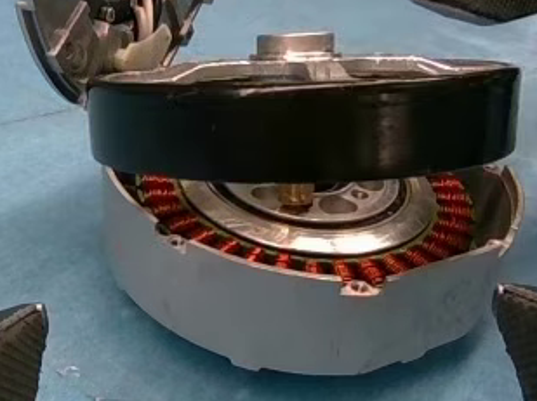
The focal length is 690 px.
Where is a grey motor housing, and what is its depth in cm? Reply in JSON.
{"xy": [310, 315], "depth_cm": 12.2}
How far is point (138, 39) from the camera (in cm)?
16.4
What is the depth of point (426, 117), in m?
0.110
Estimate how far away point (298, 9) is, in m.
0.355
